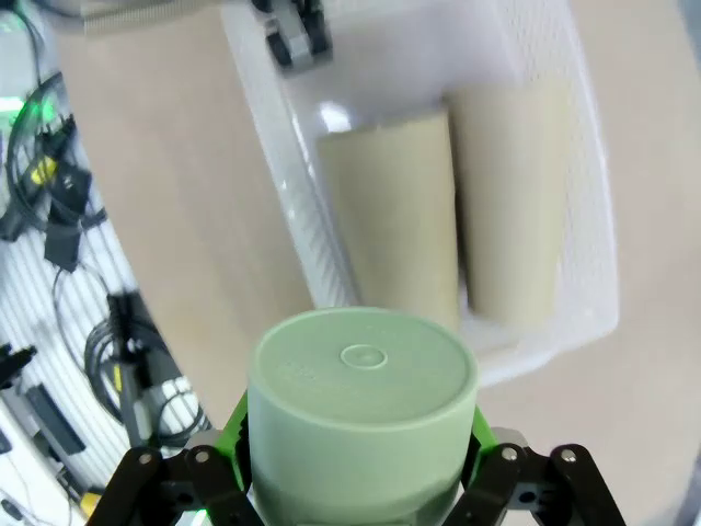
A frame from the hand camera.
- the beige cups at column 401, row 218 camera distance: 22.0 centimeters
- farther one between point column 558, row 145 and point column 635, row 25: point column 635, row 25
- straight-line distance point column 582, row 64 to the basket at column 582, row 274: 18.5 centimeters
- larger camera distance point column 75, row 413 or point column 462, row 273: point column 75, row 413
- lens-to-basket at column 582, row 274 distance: 31.6 centimeters
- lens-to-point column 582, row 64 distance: 26.1 centimeters
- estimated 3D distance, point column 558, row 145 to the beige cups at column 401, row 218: 10.7 centimeters
